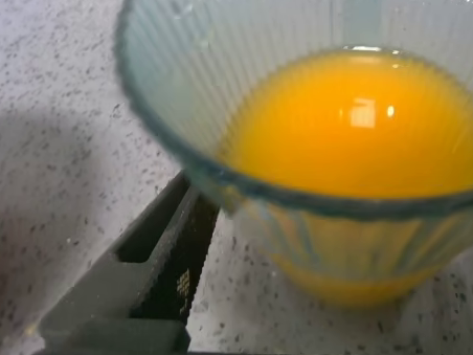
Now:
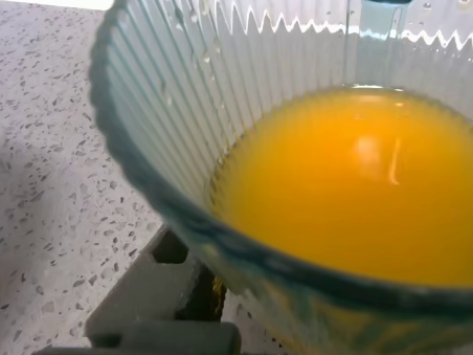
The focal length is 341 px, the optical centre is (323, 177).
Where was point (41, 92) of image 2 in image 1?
[74, 63]
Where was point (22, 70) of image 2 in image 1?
[54, 44]
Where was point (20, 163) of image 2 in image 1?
[67, 128]
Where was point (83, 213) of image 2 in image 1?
[126, 166]
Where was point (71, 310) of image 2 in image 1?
hidden
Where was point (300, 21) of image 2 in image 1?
out of view
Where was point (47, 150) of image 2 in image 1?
[88, 114]
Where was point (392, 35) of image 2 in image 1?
out of view
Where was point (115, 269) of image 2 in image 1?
hidden
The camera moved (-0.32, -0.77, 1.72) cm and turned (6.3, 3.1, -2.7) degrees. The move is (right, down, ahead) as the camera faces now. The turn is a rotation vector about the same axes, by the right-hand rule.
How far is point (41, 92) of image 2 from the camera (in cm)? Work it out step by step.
Match in image 1: (74, 63)
Lens distortion: small
Without the rotation = (74, 63) rotated by (-6.3, -3.1, 2.7) degrees = (58, 88)
Parallax in x = 58 - 41 = 17 px
Pixels from centre = 58 - 323 = -265 px
Depth = (focal length · move right - pixels from centre · move ahead) / parallax = (341 · (-0.32) - (-265) · 1.72) / 17 = (-109.12 - (-455.8)) / 17 = 346.68 / 17 = 20.4 cm
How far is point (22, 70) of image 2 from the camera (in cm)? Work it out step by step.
Match in image 1: (54, 44)
Lens distortion: small
Without the rotation = (54, 44) rotated by (-6.3, -3.1, 2.7) degrees = (40, 68)
Parallax in x = 40 - 22 = 18 px
Pixels from centre = 40 - 323 = -283 px
Depth = (focal length · move right - pixels from centre · move ahead) / parallax = (341 · (-0.32) - (-283) · 1.72) / 18 = (-109.12 - (-486.76)) / 18 = 377.64 / 18 = 21.0 cm
